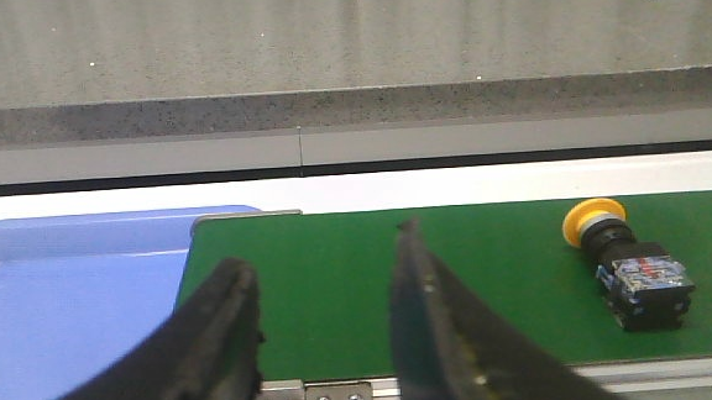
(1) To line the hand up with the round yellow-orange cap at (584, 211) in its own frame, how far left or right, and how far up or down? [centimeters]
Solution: 17.1 cm to the right, 10.0 cm down
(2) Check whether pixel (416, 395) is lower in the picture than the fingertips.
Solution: yes
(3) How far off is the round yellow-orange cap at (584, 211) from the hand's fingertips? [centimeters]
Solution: 32.5 cm
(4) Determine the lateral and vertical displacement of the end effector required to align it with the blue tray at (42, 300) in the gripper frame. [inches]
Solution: 8.2 in to the left, 7.6 in down
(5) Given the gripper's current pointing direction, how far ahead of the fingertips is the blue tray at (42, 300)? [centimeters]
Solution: 30.1 cm
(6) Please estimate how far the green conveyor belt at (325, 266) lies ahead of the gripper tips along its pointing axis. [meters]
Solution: 0.239 m
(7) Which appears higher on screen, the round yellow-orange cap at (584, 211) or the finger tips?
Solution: the round yellow-orange cap at (584, 211)
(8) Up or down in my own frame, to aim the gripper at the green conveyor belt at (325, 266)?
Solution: down
